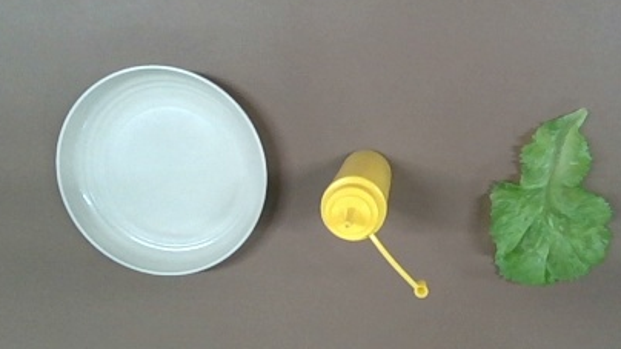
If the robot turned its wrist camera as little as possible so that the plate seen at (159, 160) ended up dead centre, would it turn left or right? left
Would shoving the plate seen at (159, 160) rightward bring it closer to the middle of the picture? yes
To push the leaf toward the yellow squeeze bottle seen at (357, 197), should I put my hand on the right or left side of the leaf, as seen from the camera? right
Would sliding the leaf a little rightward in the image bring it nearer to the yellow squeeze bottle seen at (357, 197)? no
